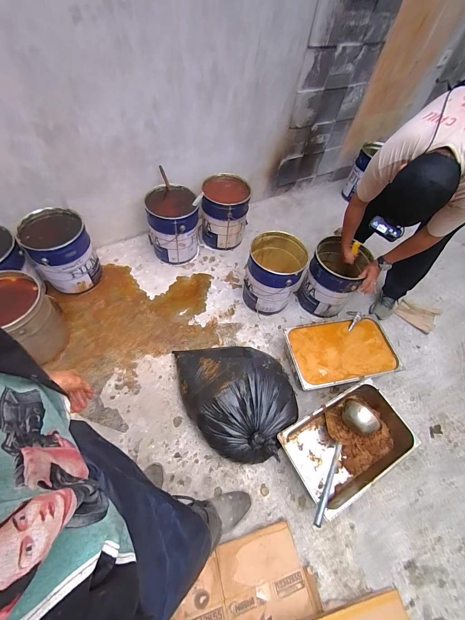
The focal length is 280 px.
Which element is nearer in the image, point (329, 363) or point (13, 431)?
point (13, 431)

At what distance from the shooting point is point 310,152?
176.5cm

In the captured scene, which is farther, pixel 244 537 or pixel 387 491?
pixel 387 491

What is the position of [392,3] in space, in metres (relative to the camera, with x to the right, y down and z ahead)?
(0.674, -1.291, 1.195)

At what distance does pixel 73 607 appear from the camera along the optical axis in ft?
0.719

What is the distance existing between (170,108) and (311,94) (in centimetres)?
74.5

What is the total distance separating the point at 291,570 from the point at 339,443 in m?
0.450

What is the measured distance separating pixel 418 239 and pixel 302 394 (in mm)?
797

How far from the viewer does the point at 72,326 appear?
138.3 centimetres

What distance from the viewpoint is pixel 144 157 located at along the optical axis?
1.397 meters

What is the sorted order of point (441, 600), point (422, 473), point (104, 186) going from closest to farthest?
point (441, 600)
point (422, 473)
point (104, 186)

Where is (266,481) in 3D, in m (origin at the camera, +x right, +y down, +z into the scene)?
(0.132, 0.670, 1.108)

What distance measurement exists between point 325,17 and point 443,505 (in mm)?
2013

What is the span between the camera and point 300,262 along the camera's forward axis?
1389 mm

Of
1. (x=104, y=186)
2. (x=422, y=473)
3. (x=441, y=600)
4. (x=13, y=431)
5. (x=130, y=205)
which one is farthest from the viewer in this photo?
(x=130, y=205)

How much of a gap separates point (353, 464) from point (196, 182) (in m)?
1.559

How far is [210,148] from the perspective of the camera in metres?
1.461

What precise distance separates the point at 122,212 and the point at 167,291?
1.639 ft

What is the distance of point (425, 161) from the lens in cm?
90.4

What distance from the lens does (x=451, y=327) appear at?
1.512 meters

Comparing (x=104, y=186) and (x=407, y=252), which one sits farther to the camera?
(x=104, y=186)

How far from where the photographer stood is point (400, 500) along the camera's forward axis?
43.20 inches

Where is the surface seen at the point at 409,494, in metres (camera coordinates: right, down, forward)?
(0.690, 0.720, 1.107)
